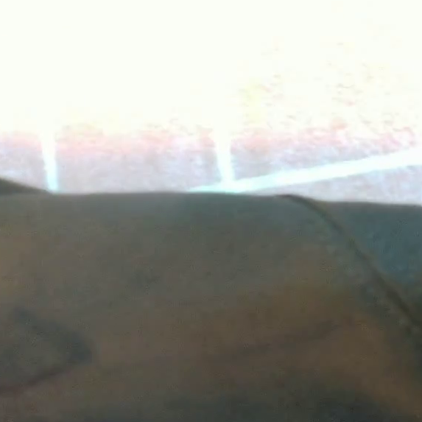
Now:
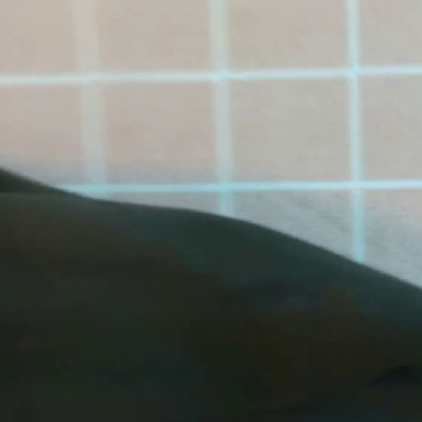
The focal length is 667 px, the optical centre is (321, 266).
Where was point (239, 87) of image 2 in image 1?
out of view
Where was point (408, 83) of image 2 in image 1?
out of view
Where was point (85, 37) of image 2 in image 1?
out of view
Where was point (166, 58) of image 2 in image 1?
out of view
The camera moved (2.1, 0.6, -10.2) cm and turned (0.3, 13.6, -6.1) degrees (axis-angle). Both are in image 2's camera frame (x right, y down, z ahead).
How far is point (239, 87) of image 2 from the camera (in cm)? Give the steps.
Match in image 1: out of view, so can't triangulate
Depth by eye ≈ 22.7 cm
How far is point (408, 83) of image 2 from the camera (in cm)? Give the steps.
Match in image 1: out of view, so can't triangulate
Depth by eye ≈ 22.3 cm
